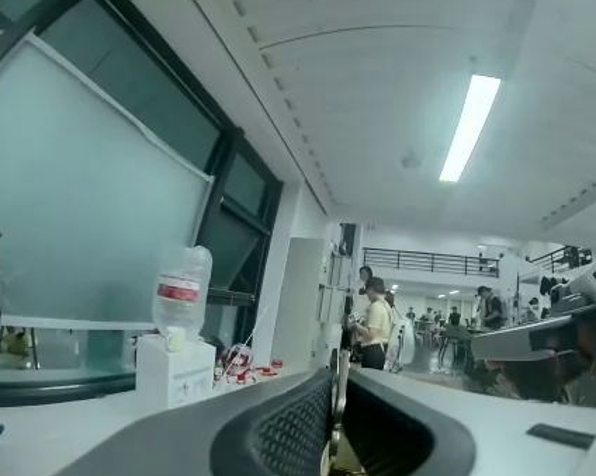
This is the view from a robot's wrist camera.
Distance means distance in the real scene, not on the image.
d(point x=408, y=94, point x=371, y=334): 2.08 metres.
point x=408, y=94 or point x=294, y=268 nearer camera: Point x=408, y=94.
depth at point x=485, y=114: 1.03 metres.
